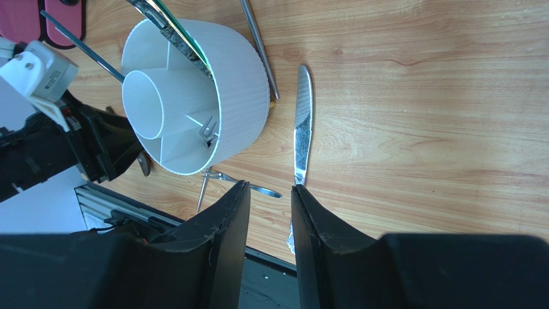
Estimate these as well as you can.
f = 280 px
How far away from the viewer does the surface at <235, 106> sit? Answer in a sentence.
The surface at <235, 106> is at a depth of 23.8cm.

depth check: the silver fork at <265, 190> beyond the surface at <256, 93>?
Yes.

Camera-to-silver knife at <303, 128> range? Answer in a sentence.
The silver knife at <303, 128> has a depth from the camera of 29.5cm.

Give me the range from the camera to the surface at <473, 189>. Answer in a sentence.
Seen from the camera, the surface at <473, 189> lies at a depth of 22.4cm.

what depth is the surface at <306, 137> at
Answer in a sentence.
The estimated depth of the surface at <306, 137> from the camera is 29.5cm.

In this picture, how far from the camera is the holder at <193, 103>? Answer in a sentence.
From the lens, the holder at <193, 103> is about 25.8cm away.

Any idea how far the silver knife at <303, 128> is from the holder at <193, 103>? Answer in a sentence.
The 3D distance between the silver knife at <303, 128> and the holder at <193, 103> comes to 11.5cm.

